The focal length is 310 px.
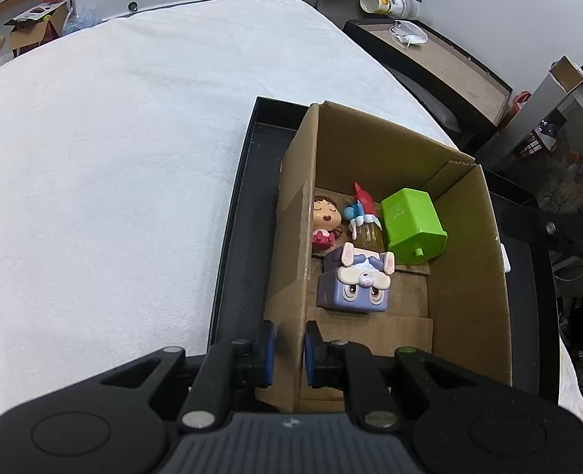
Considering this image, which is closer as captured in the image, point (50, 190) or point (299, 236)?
point (299, 236)

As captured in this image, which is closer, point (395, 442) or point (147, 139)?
point (395, 442)

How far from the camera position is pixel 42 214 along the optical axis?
213 millimetres

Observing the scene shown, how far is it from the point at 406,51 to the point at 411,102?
27.5cm

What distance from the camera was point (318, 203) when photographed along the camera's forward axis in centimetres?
23.4

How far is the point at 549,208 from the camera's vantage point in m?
0.532

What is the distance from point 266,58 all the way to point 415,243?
1.028 ft

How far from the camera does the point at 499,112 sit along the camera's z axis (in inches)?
21.90

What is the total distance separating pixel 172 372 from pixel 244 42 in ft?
1.456

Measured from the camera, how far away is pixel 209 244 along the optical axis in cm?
24.2

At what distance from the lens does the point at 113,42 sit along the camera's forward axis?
329 millimetres

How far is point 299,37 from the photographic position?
42.1cm

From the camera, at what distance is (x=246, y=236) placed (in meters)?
0.249

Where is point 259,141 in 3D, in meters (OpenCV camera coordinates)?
(-0.031, -0.094, 0.296)

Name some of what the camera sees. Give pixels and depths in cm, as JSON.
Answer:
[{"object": "big white cloth", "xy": [105, 163], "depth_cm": 25.0}]

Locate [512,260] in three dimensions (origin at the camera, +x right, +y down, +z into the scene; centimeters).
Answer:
(28.7, 2.6, 33.0)

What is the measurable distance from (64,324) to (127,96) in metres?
0.249

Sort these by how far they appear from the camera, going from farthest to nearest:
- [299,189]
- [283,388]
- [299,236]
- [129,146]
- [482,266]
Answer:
[129,146] → [482,266] → [299,189] → [299,236] → [283,388]
